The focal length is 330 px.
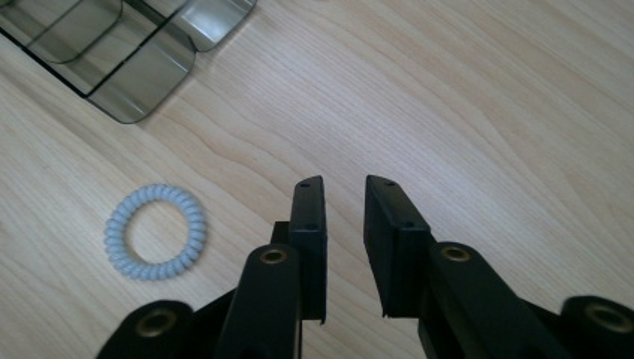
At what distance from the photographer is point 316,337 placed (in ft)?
0.57

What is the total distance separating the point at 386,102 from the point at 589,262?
0.510ft

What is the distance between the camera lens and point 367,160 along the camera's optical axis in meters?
0.20

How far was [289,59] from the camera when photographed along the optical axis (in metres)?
0.21

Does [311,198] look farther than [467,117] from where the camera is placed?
No

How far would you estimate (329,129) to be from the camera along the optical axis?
0.20 metres

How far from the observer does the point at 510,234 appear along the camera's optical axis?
0.637ft

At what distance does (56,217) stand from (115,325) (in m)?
0.07

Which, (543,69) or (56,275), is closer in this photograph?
(56,275)

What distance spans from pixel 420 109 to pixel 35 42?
24.5 cm

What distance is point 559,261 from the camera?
192 mm

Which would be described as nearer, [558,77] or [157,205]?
[157,205]

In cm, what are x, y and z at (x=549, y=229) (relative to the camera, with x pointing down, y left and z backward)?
(3.1, -14.2, -19.6)

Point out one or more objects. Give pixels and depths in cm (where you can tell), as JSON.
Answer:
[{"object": "box", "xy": [141, 83], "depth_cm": 17.1}, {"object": "hair tie", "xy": [156, 231]}]

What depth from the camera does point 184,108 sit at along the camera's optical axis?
19.8cm

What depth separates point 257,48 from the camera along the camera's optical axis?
21.1cm

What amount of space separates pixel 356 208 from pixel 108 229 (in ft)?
0.46

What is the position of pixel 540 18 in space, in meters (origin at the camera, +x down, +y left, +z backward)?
(-0.114, -0.159, -0.229)
